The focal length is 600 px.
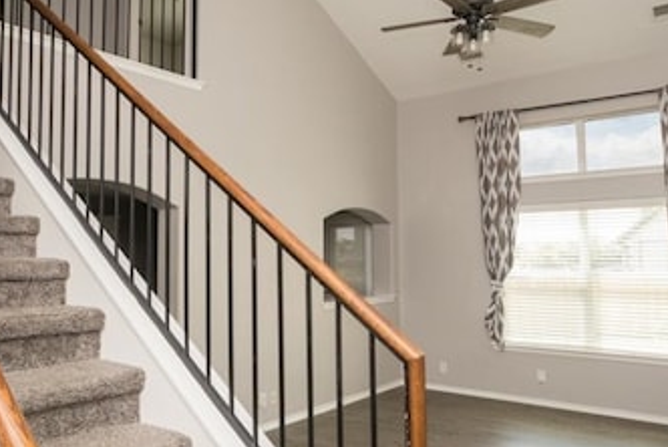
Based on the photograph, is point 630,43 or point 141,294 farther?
point 630,43

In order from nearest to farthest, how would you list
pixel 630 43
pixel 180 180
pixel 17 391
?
pixel 17 391 → pixel 180 180 → pixel 630 43

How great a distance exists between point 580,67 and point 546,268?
1.97 metres

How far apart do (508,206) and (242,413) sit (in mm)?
4591

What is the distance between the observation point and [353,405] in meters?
5.97

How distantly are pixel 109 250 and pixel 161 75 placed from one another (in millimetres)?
2113

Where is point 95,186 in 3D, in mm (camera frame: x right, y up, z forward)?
(-1721, 271, 4237)

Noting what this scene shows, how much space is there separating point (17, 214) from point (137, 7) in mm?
3287

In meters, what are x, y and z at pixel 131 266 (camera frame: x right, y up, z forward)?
(-0.85, -0.18, 2.48)

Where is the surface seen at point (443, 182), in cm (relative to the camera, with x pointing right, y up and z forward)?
(119, 46, 674)

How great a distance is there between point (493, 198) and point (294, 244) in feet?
15.3

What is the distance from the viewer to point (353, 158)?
20.6 ft

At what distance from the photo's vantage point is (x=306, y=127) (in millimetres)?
5653

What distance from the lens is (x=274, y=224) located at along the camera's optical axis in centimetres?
200

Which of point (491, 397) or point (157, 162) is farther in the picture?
point (491, 397)

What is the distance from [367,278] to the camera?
6.96m

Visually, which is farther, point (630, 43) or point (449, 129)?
point (449, 129)

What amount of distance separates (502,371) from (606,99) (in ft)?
9.23

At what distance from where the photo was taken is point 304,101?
18.5 feet

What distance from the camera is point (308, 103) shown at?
5688 mm

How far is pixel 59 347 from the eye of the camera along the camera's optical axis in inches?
90.7

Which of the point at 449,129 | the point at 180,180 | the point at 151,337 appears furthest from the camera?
the point at 449,129

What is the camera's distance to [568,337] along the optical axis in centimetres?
597
